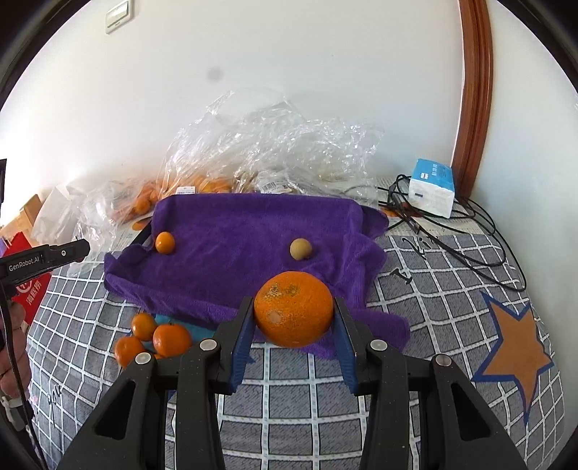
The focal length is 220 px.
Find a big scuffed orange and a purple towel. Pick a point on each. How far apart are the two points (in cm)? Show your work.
Big scuffed orange: pixel (293, 307), depth ≈ 9.9 cm
Purple towel: pixel (245, 246), depth ≈ 30.5 cm
Gap across the image ≈ 7.2 cm
Depth gap = 30.5 - 9.9 = 20.6 cm
Total distance = sqrt(gap across the image^2 + depth gap^2) = sqrt(7.2^2 + 20.6^2) = 21.8 cm
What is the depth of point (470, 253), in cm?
27.5
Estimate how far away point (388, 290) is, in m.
0.239
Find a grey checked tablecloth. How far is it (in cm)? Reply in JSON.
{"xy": [289, 404], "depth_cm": 16.0}
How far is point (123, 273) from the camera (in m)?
0.252
